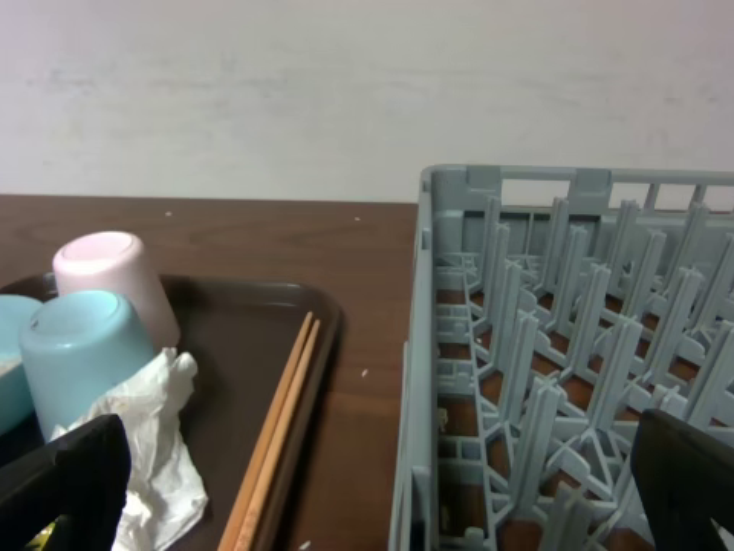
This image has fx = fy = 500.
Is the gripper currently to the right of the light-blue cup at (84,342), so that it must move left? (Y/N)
Y
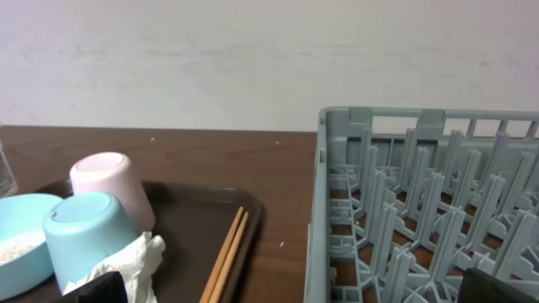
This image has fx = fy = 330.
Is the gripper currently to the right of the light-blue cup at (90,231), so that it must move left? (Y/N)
Y
